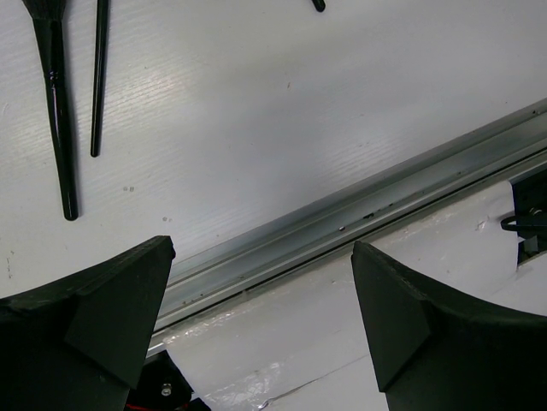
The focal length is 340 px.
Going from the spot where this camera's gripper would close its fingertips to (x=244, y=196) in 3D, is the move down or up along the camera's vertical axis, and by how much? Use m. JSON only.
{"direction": "up", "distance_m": 0.028}

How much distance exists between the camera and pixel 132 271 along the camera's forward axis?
0.110 metres

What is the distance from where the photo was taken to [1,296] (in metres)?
0.300

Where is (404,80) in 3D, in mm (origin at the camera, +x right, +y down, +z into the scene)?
(120, -117, 305)

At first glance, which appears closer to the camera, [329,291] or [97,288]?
[97,288]

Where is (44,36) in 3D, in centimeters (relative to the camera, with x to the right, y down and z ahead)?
(-16.3, -12.2, 23.6)

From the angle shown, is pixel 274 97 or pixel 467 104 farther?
pixel 467 104

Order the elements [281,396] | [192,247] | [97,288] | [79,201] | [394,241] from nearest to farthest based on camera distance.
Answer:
[97,288] < [79,201] < [192,247] < [394,241] < [281,396]

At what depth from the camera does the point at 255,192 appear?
1.027 feet

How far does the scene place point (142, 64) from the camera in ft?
0.857

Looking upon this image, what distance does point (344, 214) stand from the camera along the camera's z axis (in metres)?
0.352

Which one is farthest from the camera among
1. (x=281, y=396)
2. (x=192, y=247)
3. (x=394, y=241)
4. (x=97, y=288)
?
(x=281, y=396)

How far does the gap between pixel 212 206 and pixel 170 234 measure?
0.047 meters

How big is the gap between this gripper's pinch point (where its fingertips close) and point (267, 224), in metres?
0.177

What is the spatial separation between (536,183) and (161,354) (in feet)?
1.451

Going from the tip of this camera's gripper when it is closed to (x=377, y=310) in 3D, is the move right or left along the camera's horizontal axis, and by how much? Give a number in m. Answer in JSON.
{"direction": "right", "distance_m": 0.041}

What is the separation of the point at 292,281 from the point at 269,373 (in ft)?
0.399

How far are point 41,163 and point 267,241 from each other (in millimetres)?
209

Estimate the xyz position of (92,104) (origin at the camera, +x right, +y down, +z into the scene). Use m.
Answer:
(-0.142, -0.081, 0.262)

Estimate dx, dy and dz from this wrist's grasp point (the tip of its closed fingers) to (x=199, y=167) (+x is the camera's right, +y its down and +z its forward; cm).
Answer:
(-5.9, -5.3, 14.7)

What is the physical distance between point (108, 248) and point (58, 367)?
25.3cm

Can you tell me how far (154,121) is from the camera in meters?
0.277

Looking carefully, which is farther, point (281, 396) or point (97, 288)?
point (281, 396)

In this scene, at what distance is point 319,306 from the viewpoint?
14.27 inches

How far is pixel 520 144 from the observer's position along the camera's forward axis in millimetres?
370

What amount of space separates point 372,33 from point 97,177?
0.265 m

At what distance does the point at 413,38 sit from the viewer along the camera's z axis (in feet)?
0.964
